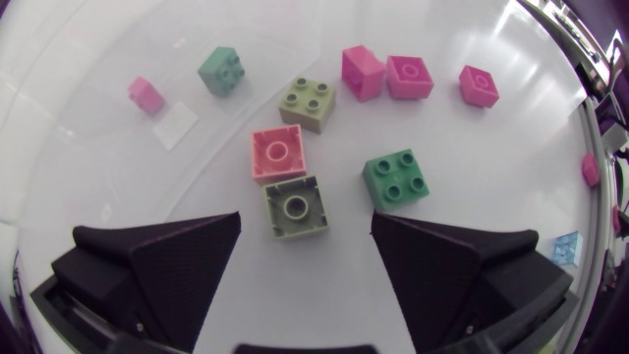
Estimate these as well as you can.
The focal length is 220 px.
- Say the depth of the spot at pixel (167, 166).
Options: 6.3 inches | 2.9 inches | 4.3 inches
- 6.3 inches
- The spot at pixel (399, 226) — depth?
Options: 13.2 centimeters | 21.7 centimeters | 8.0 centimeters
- 8.0 centimeters
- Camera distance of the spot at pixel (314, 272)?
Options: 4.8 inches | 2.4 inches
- 4.8 inches
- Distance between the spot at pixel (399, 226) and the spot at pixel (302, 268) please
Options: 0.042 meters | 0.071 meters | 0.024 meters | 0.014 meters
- 0.071 meters
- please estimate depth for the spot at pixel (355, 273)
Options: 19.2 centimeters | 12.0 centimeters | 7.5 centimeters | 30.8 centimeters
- 12.0 centimeters
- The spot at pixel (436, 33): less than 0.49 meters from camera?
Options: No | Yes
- Yes
